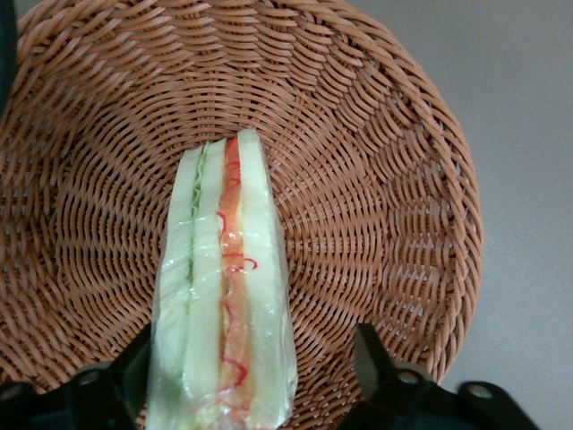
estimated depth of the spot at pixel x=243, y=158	18.0 cm
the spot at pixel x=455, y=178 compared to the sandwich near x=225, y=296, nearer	the sandwich near x=225, y=296
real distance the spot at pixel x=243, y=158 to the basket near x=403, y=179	9.5 cm
